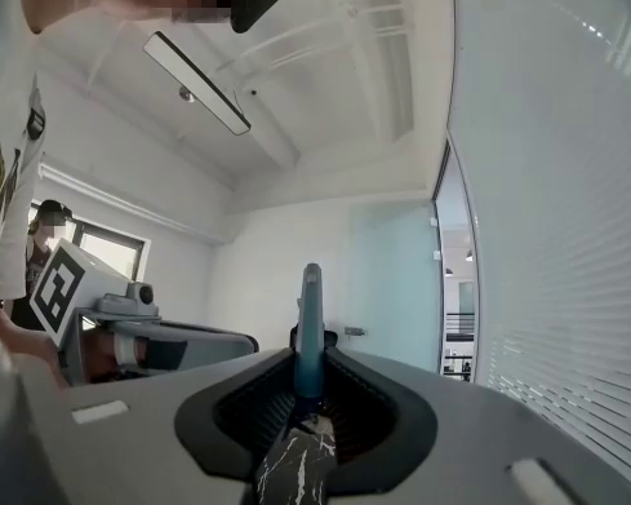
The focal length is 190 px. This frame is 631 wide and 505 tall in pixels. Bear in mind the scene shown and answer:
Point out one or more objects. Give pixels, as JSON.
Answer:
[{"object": "slim blue-grey plastic utility knife", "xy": [311, 309]}]

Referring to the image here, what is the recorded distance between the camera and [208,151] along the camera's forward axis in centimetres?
266.7

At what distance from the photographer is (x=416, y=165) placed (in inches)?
85.09

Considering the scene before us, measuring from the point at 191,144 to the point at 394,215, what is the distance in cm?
304.1

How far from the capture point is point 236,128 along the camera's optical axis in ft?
5.56

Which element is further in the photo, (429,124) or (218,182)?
(218,182)

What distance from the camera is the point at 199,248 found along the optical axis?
113.42 inches

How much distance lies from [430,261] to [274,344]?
198.7 cm

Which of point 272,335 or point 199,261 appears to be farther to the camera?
point 199,261

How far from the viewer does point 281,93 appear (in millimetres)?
1920

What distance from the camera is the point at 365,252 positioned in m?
2.04

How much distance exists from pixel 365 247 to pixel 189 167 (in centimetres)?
286.5

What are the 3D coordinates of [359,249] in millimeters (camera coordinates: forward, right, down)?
(2075, 475, -29)

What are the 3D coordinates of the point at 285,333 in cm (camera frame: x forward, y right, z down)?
(219.0, -35.1, 96.2)

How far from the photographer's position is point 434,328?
5.256 ft

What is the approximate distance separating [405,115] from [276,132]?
68.52 inches

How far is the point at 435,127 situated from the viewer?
1274 millimetres

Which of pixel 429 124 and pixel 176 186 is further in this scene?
pixel 176 186
